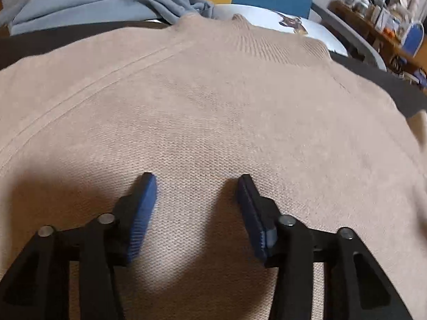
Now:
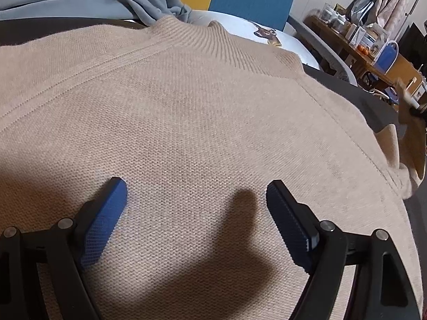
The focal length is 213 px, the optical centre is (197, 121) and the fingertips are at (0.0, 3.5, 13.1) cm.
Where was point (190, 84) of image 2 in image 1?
[216, 79]
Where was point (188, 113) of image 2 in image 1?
[215, 107]
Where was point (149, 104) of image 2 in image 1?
[176, 101]
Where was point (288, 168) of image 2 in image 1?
[317, 159]
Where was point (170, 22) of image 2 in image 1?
[193, 19]
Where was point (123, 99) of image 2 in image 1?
[151, 98]
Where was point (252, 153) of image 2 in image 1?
[280, 145]
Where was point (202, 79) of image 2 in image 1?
[228, 73]
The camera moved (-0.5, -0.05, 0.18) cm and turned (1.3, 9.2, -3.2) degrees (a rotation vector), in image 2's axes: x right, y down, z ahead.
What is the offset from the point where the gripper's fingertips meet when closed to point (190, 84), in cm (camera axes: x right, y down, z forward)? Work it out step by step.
In image 1: (216, 79)
Lens distortion: small
With the camera's turn undone = (216, 79) rotated by (-1.3, -9.2, 3.2) degrees = (184, 84)
Disparity in x = 184 - 190 = -6 px, too small to triangulate
Depth by eye ≈ 19.1 cm
Right of the camera = (x - centre x) × depth / focal length = (190 - 197) × 19.1 / 213 = -0.6 cm
Down from the camera = (y - centre y) × depth / focal length = (84 - 121) × 19.1 / 213 = -3.3 cm
From the fingertips = (right, down, depth) - fingertips = (-0.6, -3.3, 19.1) - (0.0, 3.5, 13.1) = (-0.6, -6.8, 6.0) cm
Would closing now pinch that exact spot? no
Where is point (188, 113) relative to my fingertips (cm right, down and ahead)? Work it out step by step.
In image 1: (215, 107)
Lens distortion: small
With the camera's turn undone = (215, 107) rotated by (-1.3, -9.2, 3.2) degrees = (181, 112)
Disparity in x = 181 - 188 = -7 px, too small to triangulate
Depth by eye ≈ 16.6 cm
Right of the camera = (x - centre x) × depth / focal length = (188 - 197) × 16.6 / 213 = -0.7 cm
Down from the camera = (y - centre y) × depth / focal length = (113 - 121) × 16.6 / 213 = -0.6 cm
From the fingertips = (right, down, depth) - fingertips = (-0.7, -0.6, 16.6) - (0.0, 3.5, 13.1) = (-0.7, -4.1, 3.5) cm
Would closing now pinch that exact spot? no
